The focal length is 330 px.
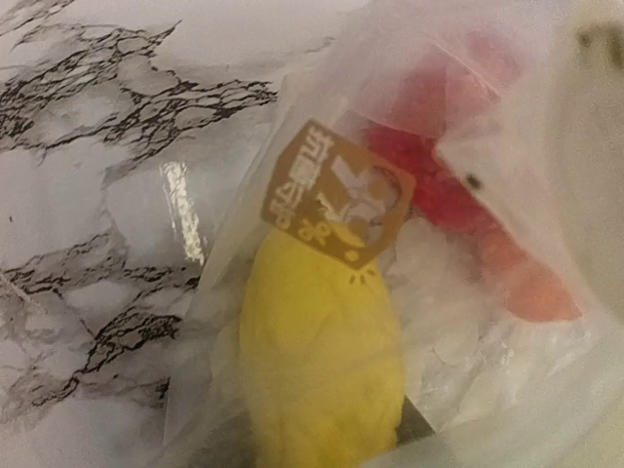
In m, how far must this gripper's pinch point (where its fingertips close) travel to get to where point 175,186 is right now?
0.09

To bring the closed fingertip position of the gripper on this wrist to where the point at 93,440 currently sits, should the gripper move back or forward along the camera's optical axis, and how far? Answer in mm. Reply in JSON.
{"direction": "back", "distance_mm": 17}

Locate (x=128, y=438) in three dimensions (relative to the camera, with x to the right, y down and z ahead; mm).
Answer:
(-61, 64, 81)

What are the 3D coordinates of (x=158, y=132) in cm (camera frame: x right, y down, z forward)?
(-5.5, -3.7, 10.0)

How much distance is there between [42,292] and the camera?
0.256 feet

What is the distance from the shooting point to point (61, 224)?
0.274ft

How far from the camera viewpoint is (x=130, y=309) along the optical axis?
8.9 cm

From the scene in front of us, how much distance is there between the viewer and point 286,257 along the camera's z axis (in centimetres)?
8.4

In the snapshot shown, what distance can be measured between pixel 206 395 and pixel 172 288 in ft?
0.12

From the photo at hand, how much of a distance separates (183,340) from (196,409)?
0.02 m

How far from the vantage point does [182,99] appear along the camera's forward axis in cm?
10.5

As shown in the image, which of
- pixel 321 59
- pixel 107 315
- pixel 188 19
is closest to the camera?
pixel 107 315

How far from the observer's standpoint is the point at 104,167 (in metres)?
0.09

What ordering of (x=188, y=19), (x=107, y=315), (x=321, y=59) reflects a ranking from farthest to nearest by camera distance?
(x=321, y=59) → (x=188, y=19) → (x=107, y=315)

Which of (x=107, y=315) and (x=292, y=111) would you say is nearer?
(x=107, y=315)

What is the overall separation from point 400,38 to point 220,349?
0.17m

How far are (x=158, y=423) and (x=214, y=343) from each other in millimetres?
34

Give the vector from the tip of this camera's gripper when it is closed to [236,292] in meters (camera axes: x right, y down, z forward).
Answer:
(-0.027, -0.036, 0.010)

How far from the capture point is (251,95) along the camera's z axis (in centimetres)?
11.6

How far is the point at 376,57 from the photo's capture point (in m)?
0.14

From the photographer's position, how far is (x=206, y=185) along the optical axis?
0.344 ft

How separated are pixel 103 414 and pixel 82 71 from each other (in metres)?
0.12

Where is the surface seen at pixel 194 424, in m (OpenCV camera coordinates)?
(-0.039, 0.059, 0.089)

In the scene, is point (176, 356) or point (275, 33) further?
point (275, 33)

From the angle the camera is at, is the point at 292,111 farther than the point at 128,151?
Yes

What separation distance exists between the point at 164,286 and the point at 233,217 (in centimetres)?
3.2
